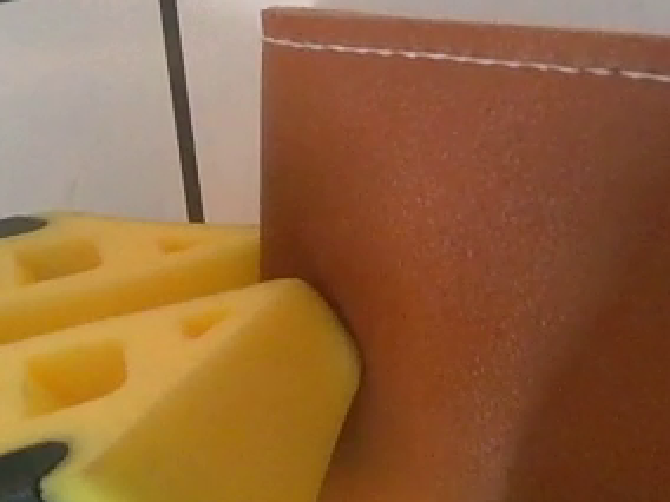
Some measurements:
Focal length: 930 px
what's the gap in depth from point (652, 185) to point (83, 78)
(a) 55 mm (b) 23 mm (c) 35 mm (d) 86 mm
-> (d)
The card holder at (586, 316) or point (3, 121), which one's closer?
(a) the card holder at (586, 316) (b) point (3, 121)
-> (a)
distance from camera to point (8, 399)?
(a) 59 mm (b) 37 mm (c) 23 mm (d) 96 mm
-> (d)
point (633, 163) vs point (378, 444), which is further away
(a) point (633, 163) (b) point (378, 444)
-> (b)
